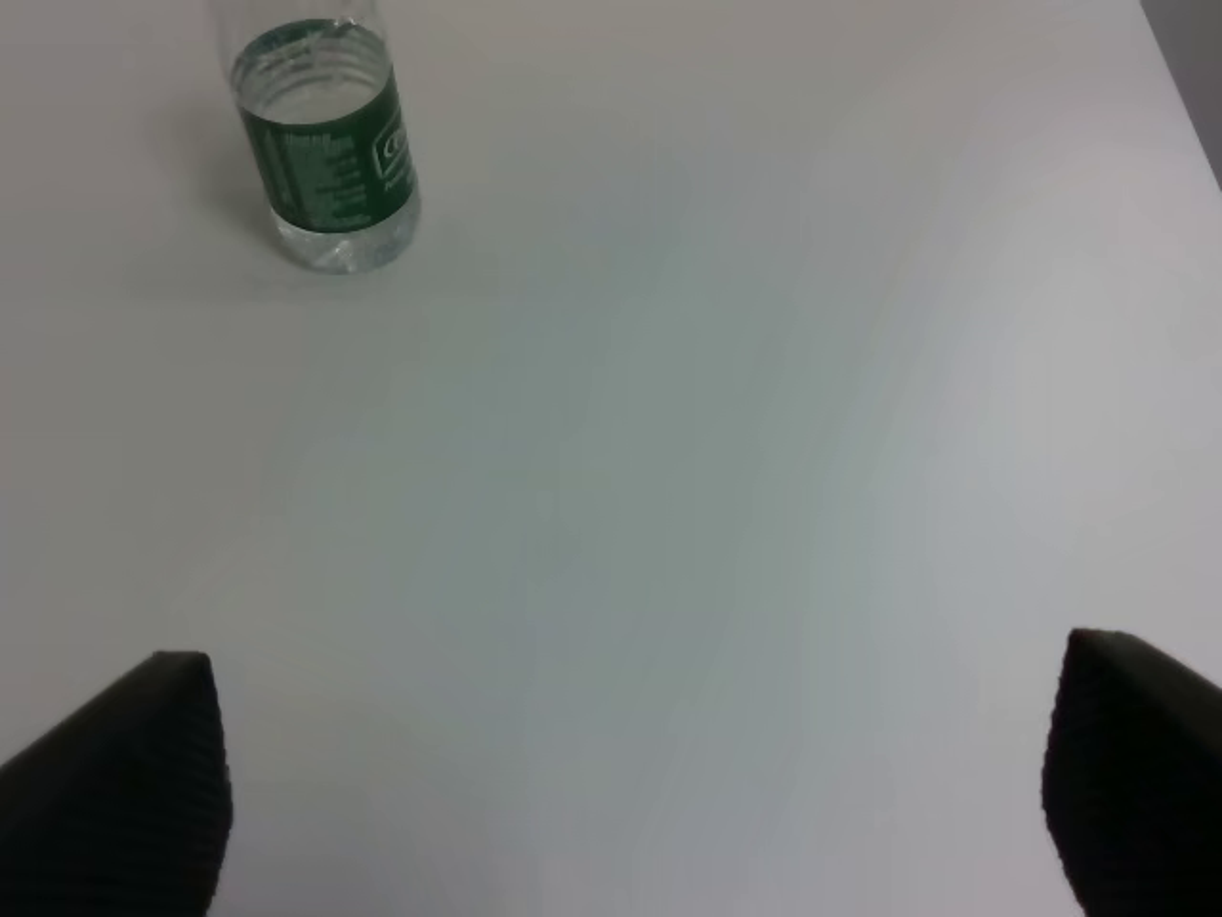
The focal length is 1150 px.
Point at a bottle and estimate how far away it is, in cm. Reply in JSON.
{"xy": [327, 151], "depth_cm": 42.0}
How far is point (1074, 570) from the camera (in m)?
0.388
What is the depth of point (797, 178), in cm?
50.0
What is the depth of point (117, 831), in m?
0.095
